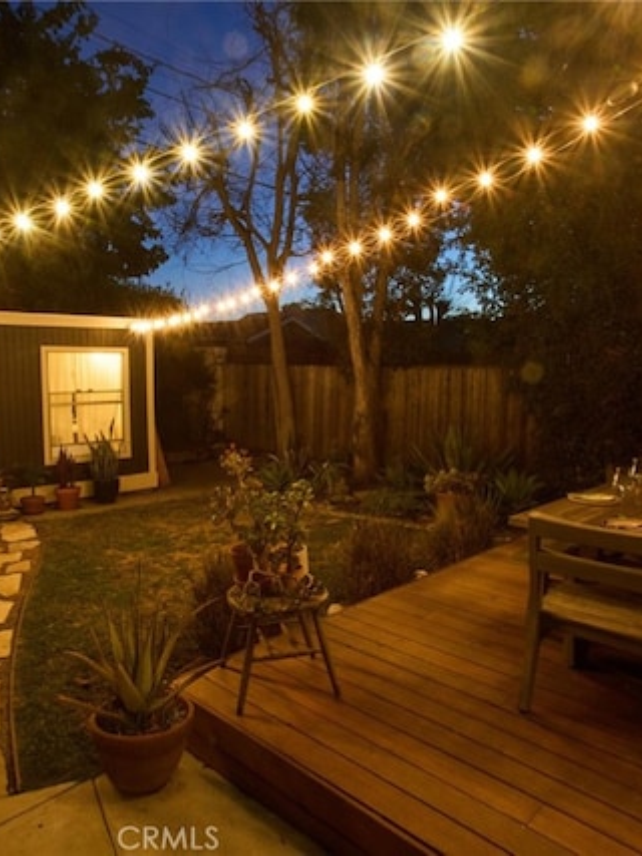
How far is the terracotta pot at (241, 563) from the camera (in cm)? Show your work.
Edge pixels: (237, 542), (246, 582)
True size ≈ 23.3 cm
Size in pixels = √((246 - 237)² + (582 - 542)²) = 41 px
Focal length ≈ 630 px
Depth = focal length × true size / size in pixels = 630 × 23.3 / 41 = 358.0 cm
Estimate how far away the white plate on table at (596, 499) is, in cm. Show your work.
Edge pixels: (566, 496), (620, 500)
True size ≈ 27.7 cm
Size in pixels = √((620 - 566)² + (500 - 496)²) = 54 px
Depth = focal length × true size / size in pixels = 630 × 27.7 / 54 = 323.2 cm
